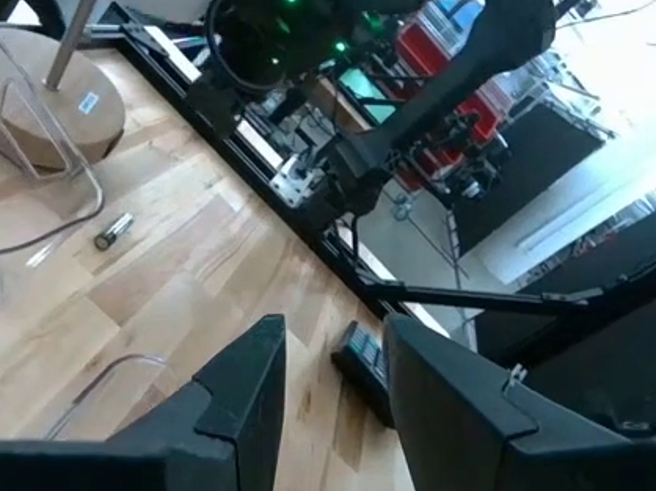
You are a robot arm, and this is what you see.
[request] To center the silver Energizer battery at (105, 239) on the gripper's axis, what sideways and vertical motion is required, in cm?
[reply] left by 18 centimetres / down by 9 centimetres
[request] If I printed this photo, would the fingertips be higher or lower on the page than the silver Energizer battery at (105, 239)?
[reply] lower
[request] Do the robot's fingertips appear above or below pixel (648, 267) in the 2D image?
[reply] below
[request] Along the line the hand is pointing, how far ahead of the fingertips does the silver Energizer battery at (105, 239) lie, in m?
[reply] 0.32 metres
